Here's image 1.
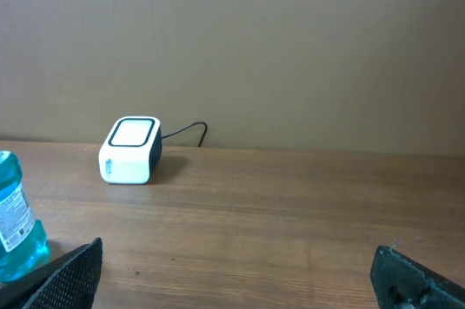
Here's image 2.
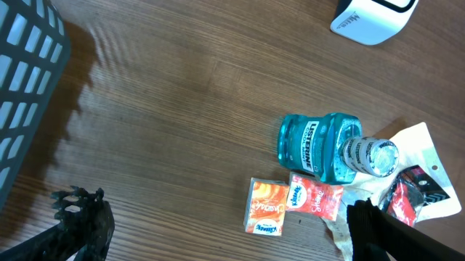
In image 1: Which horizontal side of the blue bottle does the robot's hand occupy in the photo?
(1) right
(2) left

1

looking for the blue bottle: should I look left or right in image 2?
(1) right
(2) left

1

